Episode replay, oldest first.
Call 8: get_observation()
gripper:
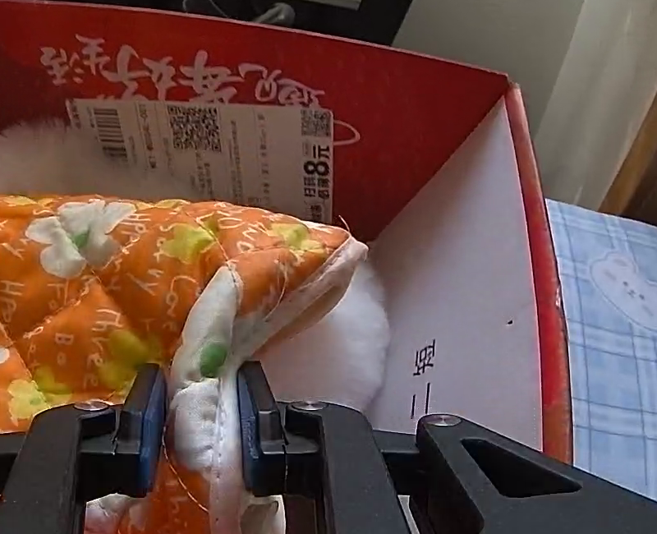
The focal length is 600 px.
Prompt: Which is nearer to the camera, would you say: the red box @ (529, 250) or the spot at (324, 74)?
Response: The red box @ (529, 250).

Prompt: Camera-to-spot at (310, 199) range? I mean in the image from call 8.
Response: 11.4 inches.

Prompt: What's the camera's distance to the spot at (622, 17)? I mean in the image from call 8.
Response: 24.9 inches.

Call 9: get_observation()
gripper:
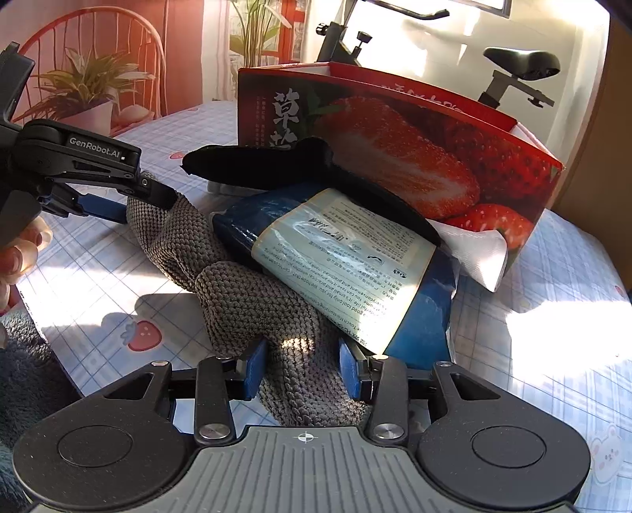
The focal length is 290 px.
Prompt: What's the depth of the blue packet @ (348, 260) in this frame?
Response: 6.3 inches.

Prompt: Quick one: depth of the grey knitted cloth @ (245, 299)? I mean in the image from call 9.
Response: 5.8 inches.

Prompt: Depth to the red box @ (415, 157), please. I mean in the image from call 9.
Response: 8.3 inches.

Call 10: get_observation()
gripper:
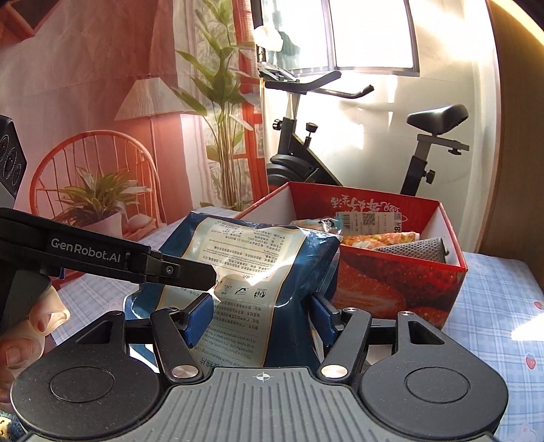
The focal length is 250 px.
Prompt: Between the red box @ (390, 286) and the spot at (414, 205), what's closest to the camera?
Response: The red box @ (390, 286).

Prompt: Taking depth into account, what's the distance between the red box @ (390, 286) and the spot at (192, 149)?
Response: 29.4 inches.

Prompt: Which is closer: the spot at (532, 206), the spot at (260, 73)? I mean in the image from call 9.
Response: The spot at (532, 206).

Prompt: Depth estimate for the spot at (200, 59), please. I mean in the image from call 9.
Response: 23.1 inches.

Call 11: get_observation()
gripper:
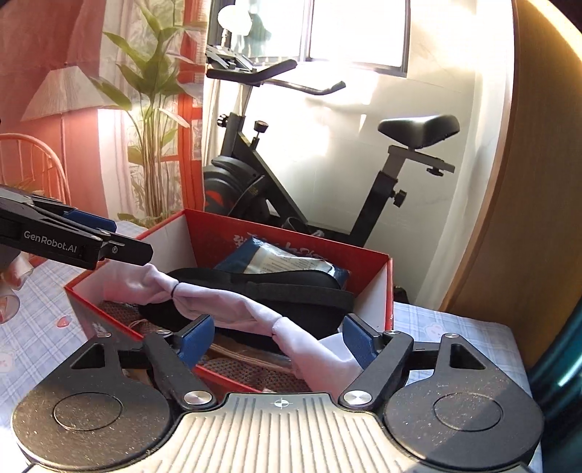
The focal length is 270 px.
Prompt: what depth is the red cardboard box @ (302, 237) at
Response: 13.5 inches.

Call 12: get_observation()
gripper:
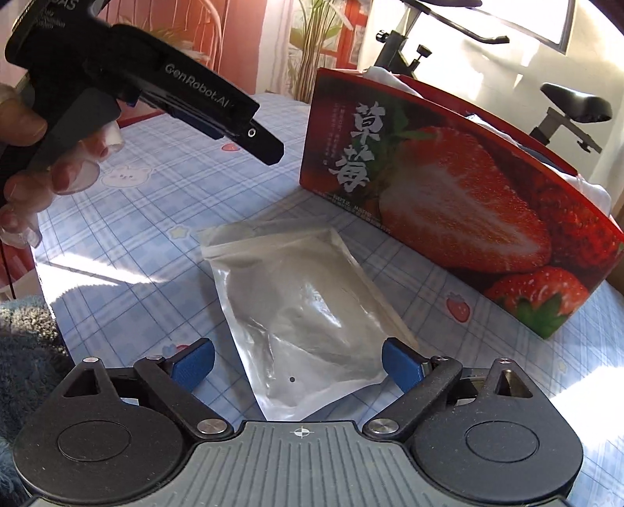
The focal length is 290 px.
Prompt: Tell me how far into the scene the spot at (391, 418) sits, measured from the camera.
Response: 2.4 inches.

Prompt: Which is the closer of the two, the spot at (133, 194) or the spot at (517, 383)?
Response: The spot at (517, 383).

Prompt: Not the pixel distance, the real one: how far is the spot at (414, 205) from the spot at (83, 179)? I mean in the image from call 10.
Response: 30.2 inches.

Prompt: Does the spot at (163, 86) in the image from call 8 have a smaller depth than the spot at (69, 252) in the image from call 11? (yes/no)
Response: No.

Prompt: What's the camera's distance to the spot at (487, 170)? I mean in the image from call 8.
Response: 9.0 inches.

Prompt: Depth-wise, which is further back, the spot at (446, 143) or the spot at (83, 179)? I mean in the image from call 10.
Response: The spot at (446, 143).

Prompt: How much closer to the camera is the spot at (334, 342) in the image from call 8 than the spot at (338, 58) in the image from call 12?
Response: 20.6 inches.

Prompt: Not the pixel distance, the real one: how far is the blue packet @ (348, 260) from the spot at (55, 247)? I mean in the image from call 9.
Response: 11.2 inches.

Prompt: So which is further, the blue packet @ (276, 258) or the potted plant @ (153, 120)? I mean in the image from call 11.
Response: The potted plant.

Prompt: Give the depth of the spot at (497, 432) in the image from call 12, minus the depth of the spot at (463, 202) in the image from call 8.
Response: -7.5 inches.

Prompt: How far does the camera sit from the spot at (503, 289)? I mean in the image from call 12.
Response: 8.1 inches.

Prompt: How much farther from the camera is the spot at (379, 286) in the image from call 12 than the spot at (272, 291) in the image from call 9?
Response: 2.5 inches.

